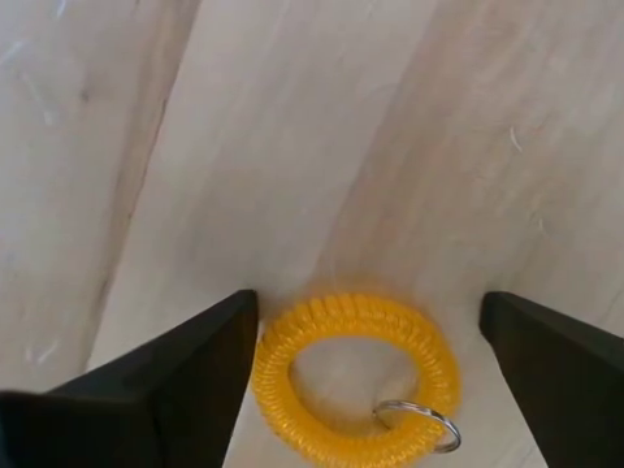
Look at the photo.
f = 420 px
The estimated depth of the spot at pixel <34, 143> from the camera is 88 millimetres.
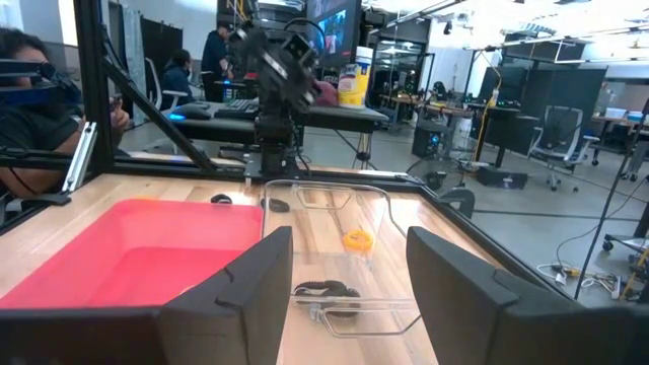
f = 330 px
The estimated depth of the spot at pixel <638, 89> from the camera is 4222 millimetres.
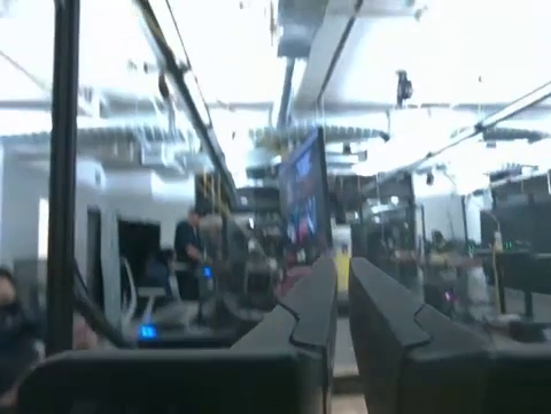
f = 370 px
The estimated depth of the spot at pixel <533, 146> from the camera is 4462 millimetres.
